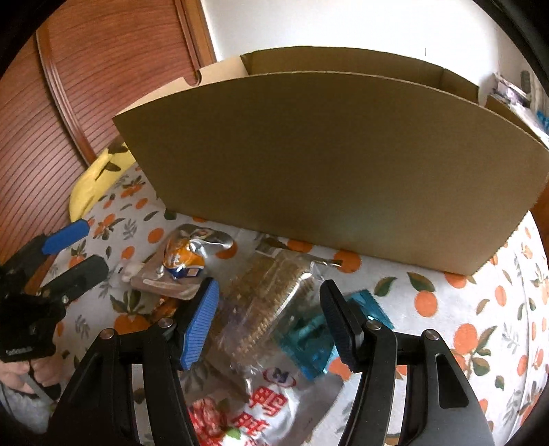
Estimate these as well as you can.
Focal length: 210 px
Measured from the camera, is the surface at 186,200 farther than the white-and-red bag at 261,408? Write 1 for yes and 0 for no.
1
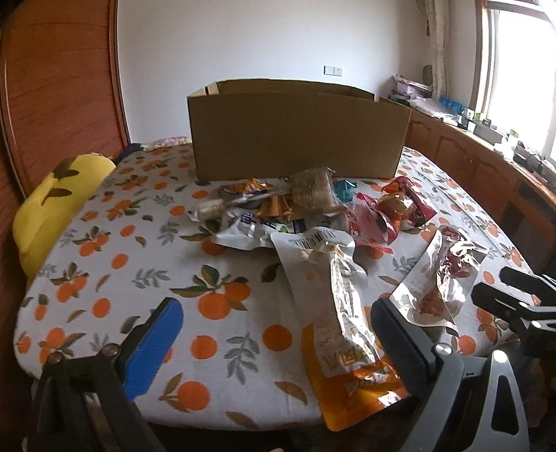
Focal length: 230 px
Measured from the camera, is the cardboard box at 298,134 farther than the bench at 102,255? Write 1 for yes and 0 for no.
1
